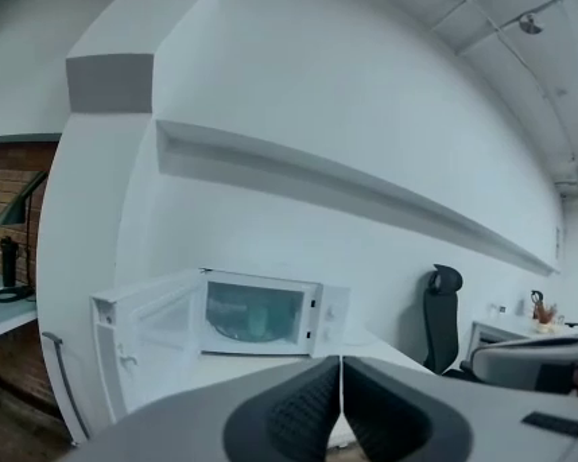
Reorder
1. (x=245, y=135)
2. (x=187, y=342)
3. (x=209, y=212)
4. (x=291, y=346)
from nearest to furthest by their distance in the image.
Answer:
1. (x=187, y=342)
2. (x=291, y=346)
3. (x=245, y=135)
4. (x=209, y=212)

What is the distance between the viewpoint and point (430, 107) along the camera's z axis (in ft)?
3.018

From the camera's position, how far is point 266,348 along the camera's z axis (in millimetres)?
565

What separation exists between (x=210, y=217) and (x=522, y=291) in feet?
9.938

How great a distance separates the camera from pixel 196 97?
0.688m

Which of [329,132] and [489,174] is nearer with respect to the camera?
[329,132]

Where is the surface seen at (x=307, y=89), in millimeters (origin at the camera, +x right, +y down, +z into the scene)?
(49, -584, 772)

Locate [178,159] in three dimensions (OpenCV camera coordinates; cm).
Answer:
(-45.5, -29.1, 81.6)

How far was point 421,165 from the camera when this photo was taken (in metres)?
0.859

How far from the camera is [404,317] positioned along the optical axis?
3.106 ft

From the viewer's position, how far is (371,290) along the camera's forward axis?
0.922m

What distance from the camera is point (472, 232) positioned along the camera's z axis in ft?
3.627

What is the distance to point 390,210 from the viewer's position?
3.186 feet

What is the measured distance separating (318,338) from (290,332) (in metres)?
0.093

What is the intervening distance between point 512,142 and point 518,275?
1447 millimetres

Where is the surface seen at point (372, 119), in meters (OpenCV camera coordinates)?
(0.349, -0.521, 0.822)

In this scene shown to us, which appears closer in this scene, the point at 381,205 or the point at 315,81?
the point at 315,81

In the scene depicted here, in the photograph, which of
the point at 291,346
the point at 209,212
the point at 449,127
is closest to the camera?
the point at 291,346

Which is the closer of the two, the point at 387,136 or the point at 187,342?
the point at 187,342

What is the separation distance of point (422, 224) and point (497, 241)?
0.954 meters

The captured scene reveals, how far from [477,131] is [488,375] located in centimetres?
175.2

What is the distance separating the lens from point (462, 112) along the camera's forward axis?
3.261ft

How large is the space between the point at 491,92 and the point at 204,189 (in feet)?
8.196
